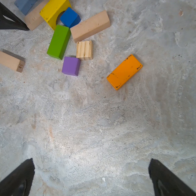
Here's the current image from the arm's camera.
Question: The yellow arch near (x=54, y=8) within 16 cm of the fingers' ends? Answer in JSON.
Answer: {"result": false}

